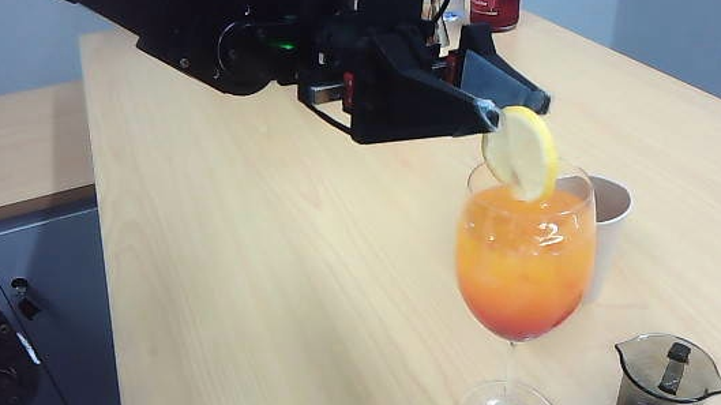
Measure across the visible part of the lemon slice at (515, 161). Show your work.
Physical size ≈ 3.9 cm
Endpoints: (498, 179), (548, 129)
Size in pixels = √((548 - 498)² + (179 - 129)²) = 71 px
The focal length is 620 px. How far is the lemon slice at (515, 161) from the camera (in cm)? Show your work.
Distance from the camera = focal length · physical size / size in pixels = 620 · 3.9 / 71 = 34.1 cm
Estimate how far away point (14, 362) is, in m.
0.355
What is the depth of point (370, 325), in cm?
53.1
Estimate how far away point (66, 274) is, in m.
1.065
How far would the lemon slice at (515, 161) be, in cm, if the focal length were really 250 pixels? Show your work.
Distance from the camera = focal length · physical size / size in pixels = 250 · 3.9 / 71 = 13.7 cm
